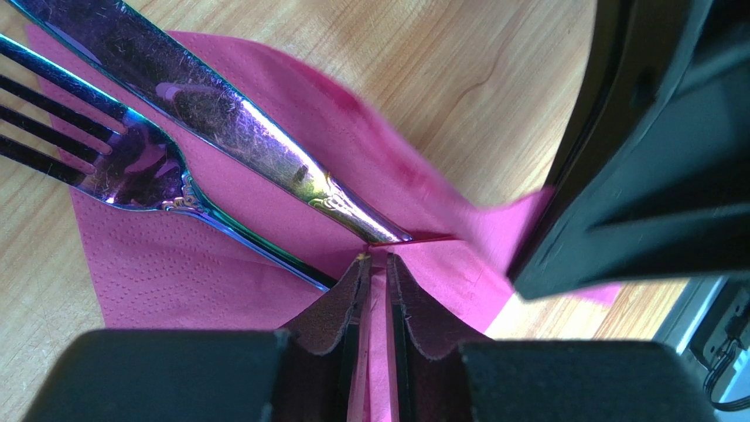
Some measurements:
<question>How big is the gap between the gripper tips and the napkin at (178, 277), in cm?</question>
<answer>~7.0 cm</answer>
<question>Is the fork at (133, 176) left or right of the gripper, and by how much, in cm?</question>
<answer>left by 7.1 cm</answer>
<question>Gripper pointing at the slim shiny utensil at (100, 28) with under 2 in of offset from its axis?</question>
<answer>no</answer>
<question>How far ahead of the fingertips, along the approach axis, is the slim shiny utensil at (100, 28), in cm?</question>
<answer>~2.0 cm</answer>
